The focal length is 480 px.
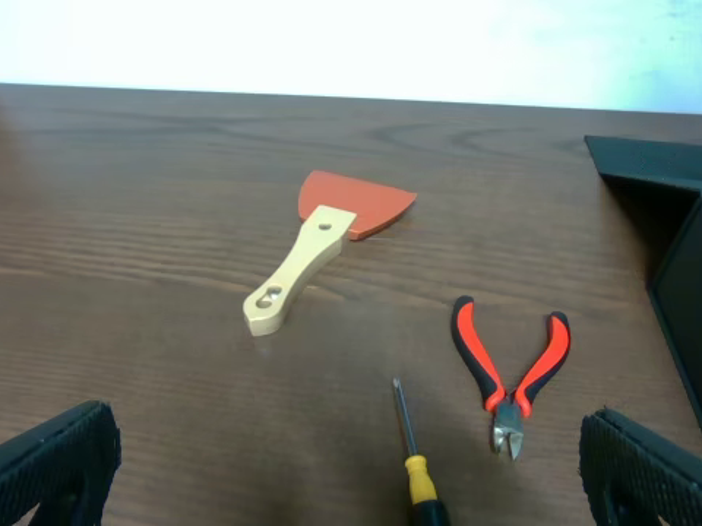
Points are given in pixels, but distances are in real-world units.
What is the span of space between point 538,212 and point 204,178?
1.005ft

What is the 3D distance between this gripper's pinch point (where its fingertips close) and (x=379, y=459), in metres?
0.162

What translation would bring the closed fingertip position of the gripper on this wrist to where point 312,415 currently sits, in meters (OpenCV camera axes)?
(-0.020, 0.050, 0.166)

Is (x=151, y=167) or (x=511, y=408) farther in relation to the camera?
(x=151, y=167)

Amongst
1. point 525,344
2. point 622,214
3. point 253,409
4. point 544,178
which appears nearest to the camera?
point 253,409

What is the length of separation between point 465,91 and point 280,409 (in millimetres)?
465

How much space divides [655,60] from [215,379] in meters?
0.572

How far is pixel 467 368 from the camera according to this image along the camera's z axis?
0.285 metres

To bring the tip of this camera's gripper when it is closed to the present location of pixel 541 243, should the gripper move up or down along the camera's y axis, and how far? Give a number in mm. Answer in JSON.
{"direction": "up", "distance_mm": 50}

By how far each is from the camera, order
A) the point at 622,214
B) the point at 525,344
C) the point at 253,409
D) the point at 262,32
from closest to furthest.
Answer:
1. the point at 253,409
2. the point at 525,344
3. the point at 622,214
4. the point at 262,32

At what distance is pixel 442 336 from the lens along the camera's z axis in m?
0.303

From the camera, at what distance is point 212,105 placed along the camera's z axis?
0.581 m

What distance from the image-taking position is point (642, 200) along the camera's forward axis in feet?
1.377

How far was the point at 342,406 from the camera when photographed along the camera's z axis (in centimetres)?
26.5

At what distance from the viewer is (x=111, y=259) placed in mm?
361

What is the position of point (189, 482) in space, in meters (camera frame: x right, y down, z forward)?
(-0.080, 0.109, 0.234)

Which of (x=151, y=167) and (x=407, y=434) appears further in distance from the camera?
(x=151, y=167)

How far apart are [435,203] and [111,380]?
0.282m

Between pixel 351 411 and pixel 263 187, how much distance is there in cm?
24.6

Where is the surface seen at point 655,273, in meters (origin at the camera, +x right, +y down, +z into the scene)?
(0.209, 0.008, 0.324)

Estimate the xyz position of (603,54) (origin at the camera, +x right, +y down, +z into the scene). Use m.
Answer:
(0.284, -0.235, 0.531)

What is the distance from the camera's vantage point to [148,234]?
0.385 m

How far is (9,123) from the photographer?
549 mm

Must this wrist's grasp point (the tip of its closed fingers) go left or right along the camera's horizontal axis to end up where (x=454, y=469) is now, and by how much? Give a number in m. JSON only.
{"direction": "right", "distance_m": 0.053}

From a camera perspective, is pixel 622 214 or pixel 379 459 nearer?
pixel 379 459

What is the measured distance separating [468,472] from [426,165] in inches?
12.06

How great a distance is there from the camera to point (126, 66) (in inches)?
24.19
